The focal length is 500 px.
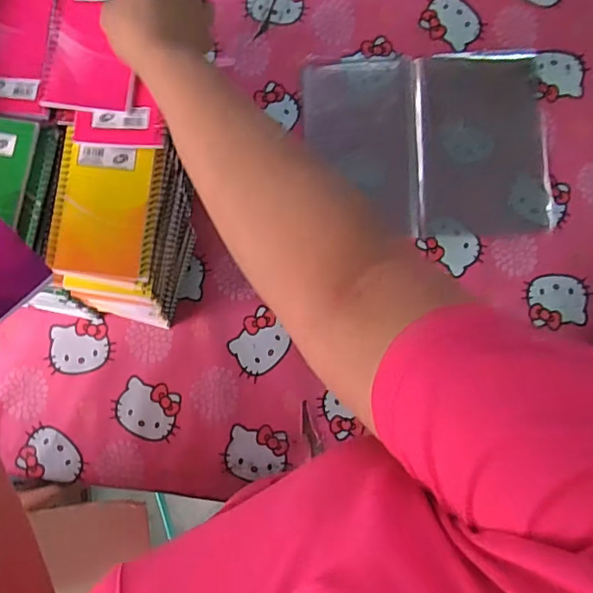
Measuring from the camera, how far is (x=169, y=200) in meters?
0.48

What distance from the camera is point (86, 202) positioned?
43.0 centimetres

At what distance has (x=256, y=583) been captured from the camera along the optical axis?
0.23 m

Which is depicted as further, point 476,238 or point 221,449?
point 476,238

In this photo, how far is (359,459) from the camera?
0.28 metres

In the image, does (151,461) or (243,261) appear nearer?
(243,261)

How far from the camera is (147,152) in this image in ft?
1.45

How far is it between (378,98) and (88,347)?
0.52 metres

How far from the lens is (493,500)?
0.18 metres

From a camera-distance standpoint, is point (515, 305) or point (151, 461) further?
point (515, 305)

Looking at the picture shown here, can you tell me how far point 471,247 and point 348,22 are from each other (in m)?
0.36

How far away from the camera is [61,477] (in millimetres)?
589

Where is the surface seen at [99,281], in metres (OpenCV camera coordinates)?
(-0.178, -0.013, 0.434)

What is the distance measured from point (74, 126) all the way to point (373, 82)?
0.45 m

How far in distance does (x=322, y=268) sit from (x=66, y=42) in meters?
0.33

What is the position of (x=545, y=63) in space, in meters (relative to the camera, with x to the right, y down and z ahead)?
(0.334, -0.313, 0.766)

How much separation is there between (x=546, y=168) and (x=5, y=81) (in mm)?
662

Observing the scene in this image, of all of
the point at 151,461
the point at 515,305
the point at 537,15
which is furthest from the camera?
the point at 537,15

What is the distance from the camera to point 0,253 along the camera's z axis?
338 mm

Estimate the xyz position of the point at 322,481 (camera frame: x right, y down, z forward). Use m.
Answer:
(0.014, 0.106, 0.277)

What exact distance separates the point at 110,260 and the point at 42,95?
0.510 ft

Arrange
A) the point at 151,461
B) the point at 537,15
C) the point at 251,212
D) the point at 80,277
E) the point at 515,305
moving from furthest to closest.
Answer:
the point at 537,15
the point at 515,305
the point at 151,461
the point at 80,277
the point at 251,212

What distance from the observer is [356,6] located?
2.493ft
